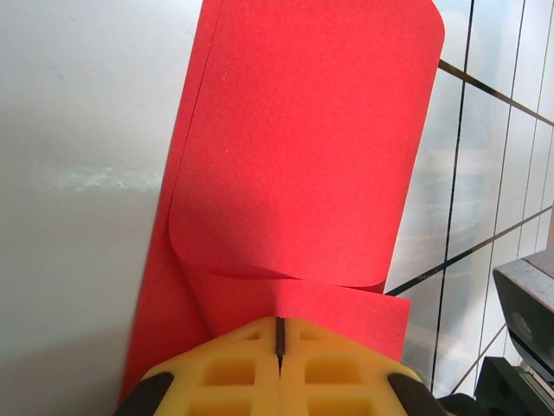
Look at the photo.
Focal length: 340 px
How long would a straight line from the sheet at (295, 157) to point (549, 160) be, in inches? 17.0 inches.
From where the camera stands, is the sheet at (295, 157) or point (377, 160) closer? The sheet at (295, 157).
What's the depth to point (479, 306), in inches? 10.1 inches.
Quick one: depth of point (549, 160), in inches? 15.4 inches.
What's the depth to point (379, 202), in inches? 4.9 inches.
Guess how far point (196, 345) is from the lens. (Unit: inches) 3.1 inches.
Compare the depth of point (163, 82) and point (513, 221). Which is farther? Point (513, 221).
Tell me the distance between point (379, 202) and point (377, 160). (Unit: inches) 0.6 inches.
